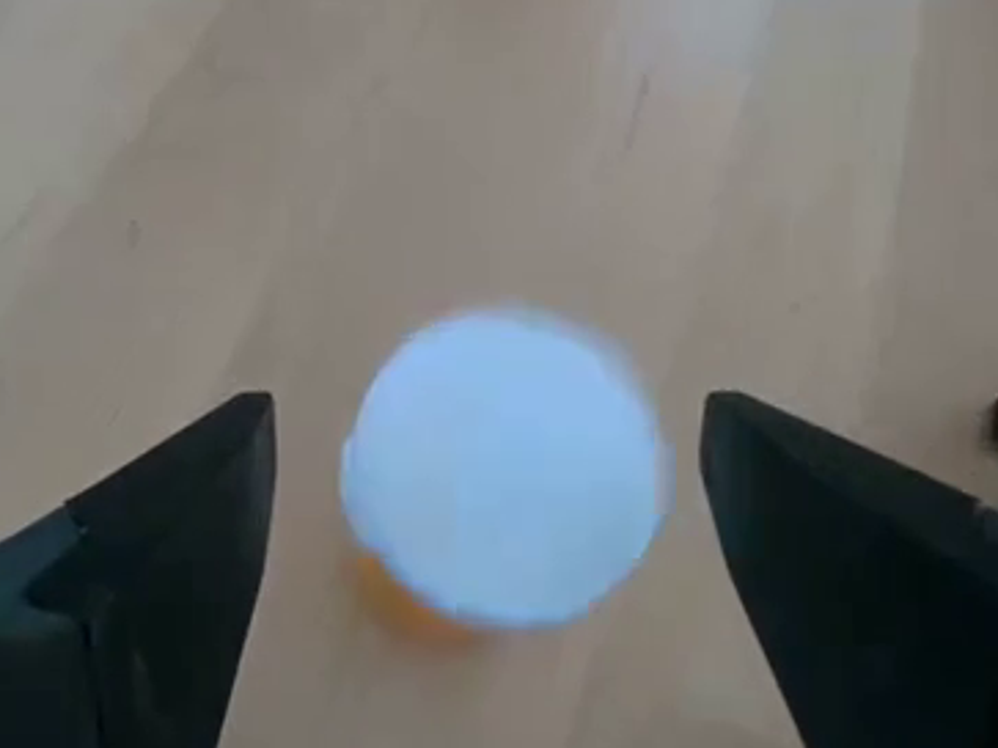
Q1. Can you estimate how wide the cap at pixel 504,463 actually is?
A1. Roughly 4.7 cm.

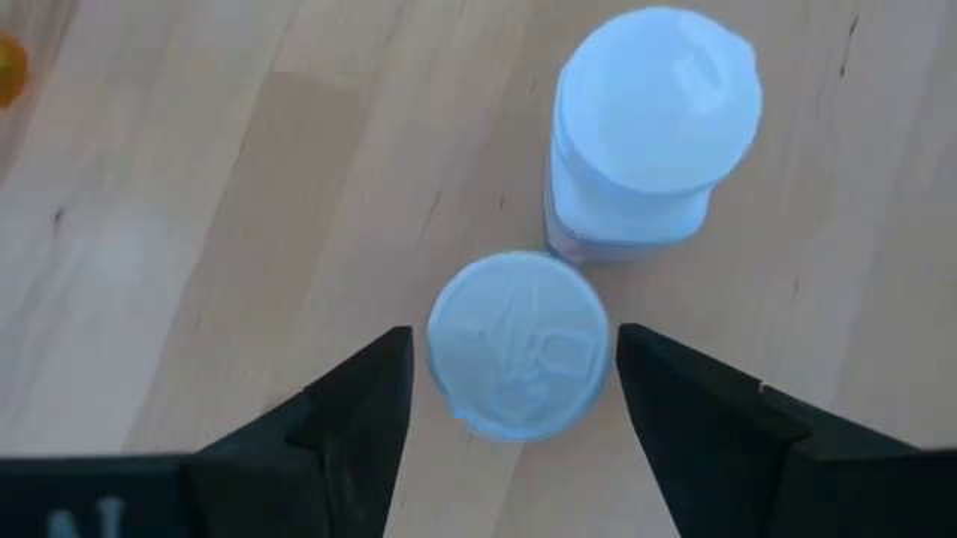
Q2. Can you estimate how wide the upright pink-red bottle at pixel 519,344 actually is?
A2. Roughly 3.6 cm.

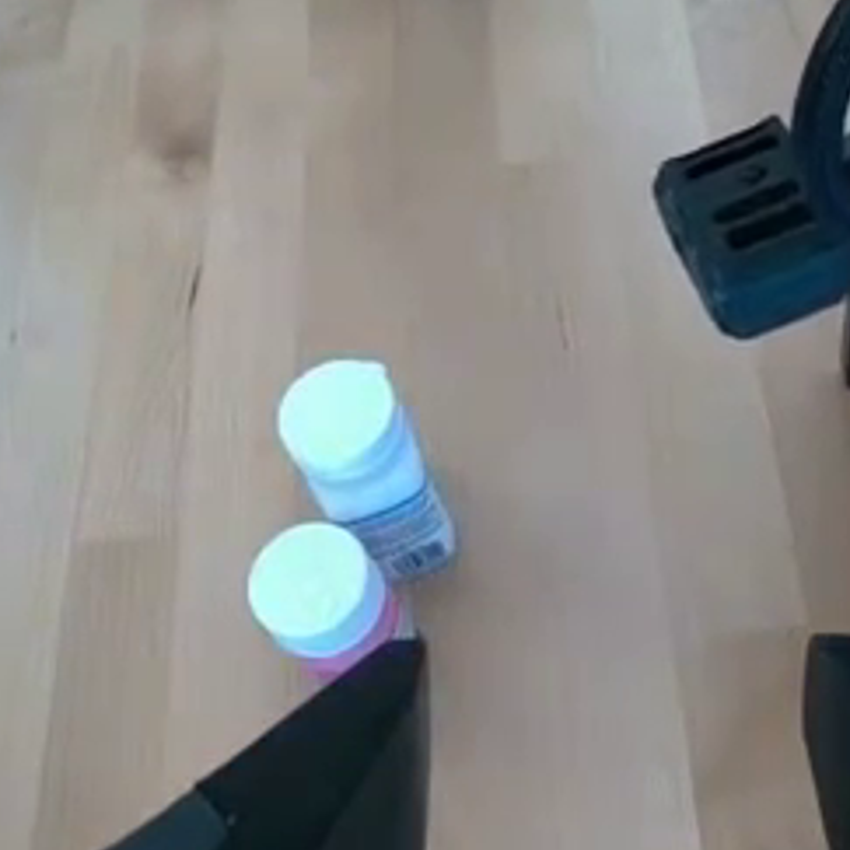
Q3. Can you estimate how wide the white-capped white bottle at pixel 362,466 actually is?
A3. Roughly 3.6 cm.

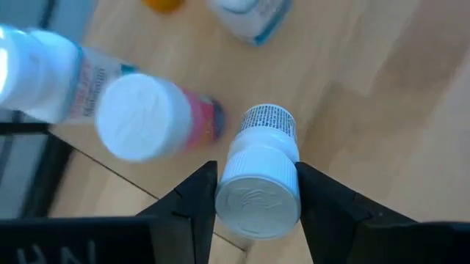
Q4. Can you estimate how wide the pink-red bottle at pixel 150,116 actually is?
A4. Roughly 3.7 cm.

